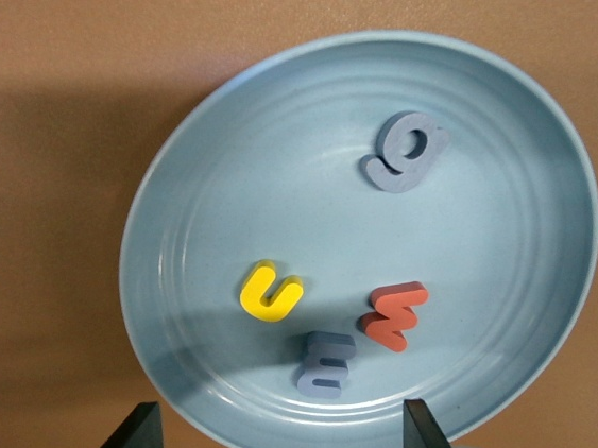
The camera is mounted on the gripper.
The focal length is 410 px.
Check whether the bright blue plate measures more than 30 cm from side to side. no
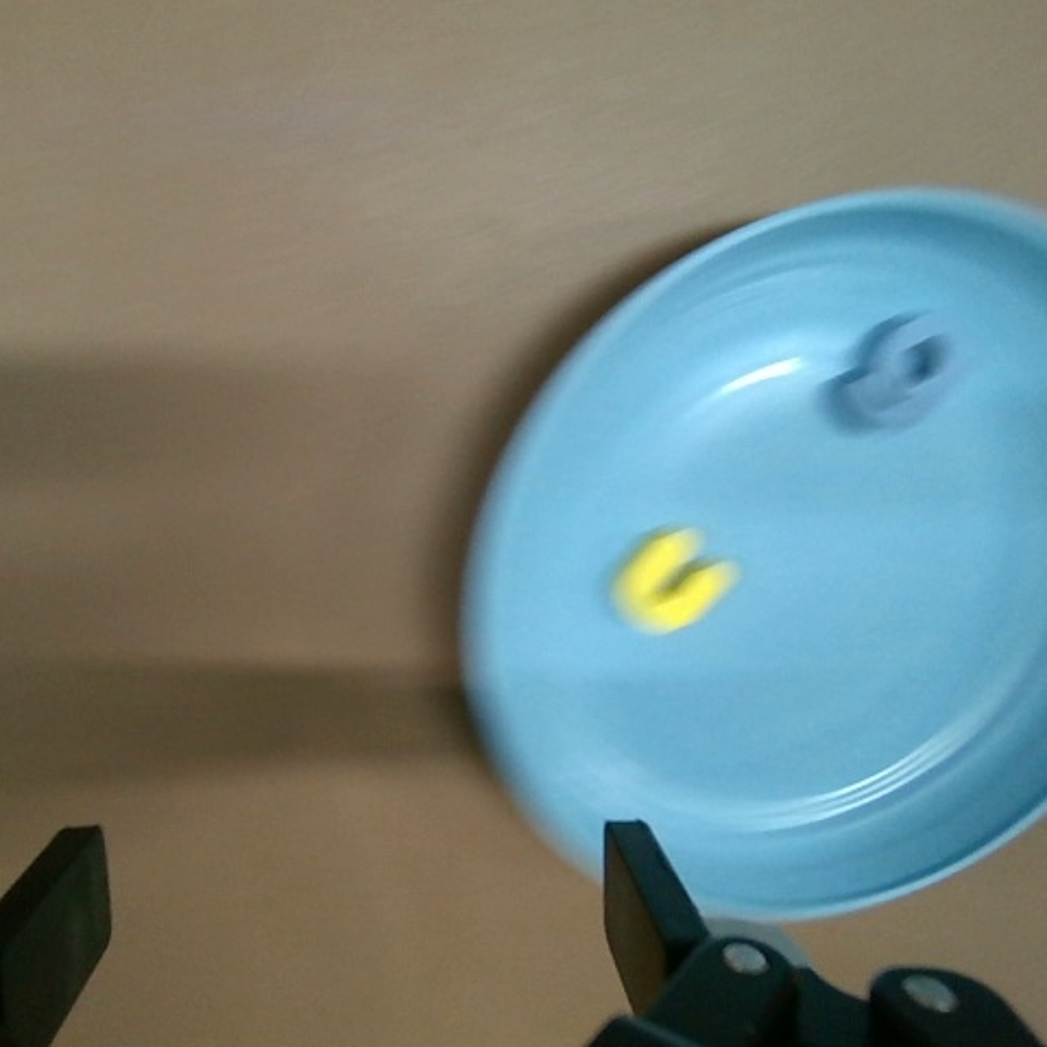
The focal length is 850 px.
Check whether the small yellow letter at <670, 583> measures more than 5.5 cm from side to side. no
